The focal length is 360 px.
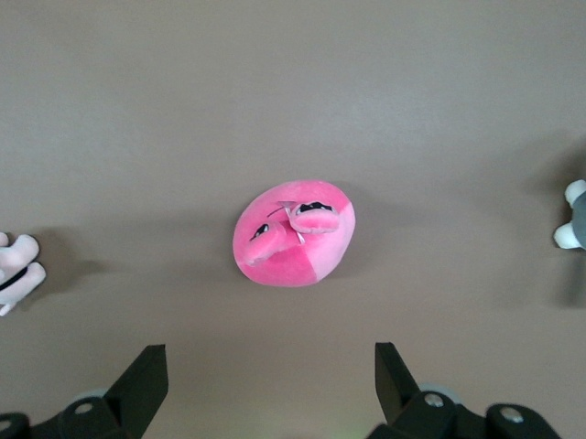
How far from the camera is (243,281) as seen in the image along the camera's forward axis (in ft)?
2.038

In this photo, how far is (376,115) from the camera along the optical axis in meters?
0.563

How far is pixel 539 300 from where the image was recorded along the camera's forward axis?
1.953 feet

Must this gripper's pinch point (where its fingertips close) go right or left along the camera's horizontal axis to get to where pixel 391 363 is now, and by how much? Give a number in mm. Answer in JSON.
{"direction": "right", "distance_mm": 46}

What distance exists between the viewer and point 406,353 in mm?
625

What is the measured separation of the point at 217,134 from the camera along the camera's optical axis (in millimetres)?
583

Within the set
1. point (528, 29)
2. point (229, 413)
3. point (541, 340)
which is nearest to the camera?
point (528, 29)

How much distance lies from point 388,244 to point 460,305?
16.5cm

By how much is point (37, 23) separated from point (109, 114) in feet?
0.588

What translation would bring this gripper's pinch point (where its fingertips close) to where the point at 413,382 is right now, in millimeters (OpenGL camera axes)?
(50, 6, 48)

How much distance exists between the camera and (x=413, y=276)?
1.975 feet

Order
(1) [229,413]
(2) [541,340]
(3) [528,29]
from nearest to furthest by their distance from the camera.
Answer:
1. (3) [528,29]
2. (2) [541,340]
3. (1) [229,413]

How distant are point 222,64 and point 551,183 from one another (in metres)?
0.561

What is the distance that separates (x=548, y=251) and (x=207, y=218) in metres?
0.574

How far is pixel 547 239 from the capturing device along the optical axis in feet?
1.897

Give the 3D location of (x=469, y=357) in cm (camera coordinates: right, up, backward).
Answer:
(30.7, -24.0, -62.0)

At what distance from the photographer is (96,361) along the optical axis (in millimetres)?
664

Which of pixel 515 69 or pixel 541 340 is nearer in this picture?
pixel 515 69

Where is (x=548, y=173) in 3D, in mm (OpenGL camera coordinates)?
(406, 76, -561)

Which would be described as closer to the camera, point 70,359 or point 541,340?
point 541,340

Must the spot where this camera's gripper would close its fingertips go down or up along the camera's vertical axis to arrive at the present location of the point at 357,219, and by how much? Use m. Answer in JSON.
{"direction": "up", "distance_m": 0.063}

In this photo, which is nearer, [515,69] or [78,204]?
[515,69]

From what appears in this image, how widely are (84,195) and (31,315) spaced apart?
0.853ft

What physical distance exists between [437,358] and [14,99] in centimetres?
85.4

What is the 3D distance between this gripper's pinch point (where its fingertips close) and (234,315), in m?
0.491

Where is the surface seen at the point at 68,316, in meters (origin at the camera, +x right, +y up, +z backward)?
(-0.422, -0.179, -0.653)

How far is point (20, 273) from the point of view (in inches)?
23.66
